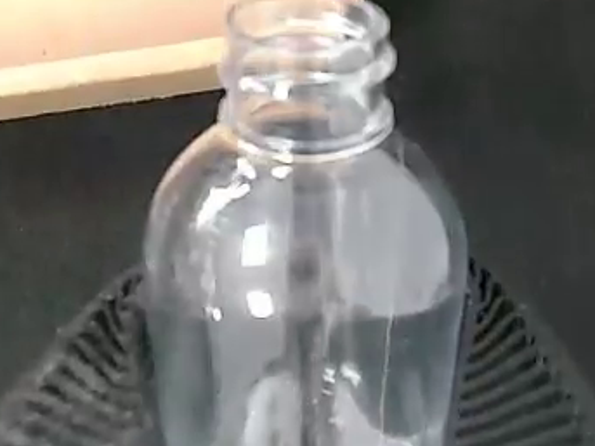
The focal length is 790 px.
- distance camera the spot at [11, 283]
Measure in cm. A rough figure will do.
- 23 cm
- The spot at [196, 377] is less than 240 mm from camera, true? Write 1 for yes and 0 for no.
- 1
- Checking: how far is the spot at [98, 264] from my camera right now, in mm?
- 235 mm
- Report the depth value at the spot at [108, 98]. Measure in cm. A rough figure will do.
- 21 cm
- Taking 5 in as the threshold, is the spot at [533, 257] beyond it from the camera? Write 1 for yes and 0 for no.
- 1
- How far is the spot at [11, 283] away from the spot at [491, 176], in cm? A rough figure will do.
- 15 cm
